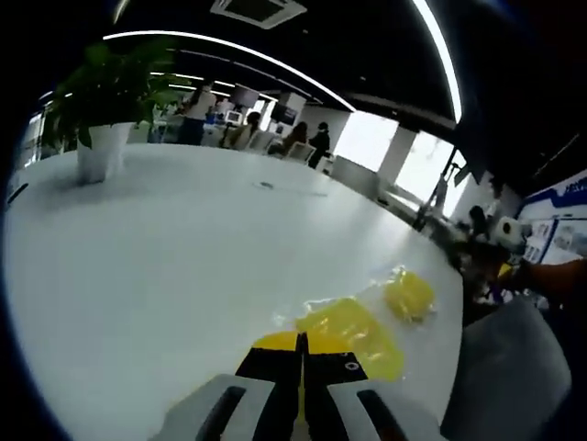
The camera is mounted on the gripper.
Query: Is the camera closer to the spot at [262, 399] than to the spot at [327, 277]?
Result: yes
Query: Would you say the spot at [371, 234] is behind the spot at [204, 99], depth-wise, from the camera's view?
Result: no
Query: What's the z-distance of the spot at [191, 119] from the camera (millimetres)?
Result: I'd estimate 1854 mm.
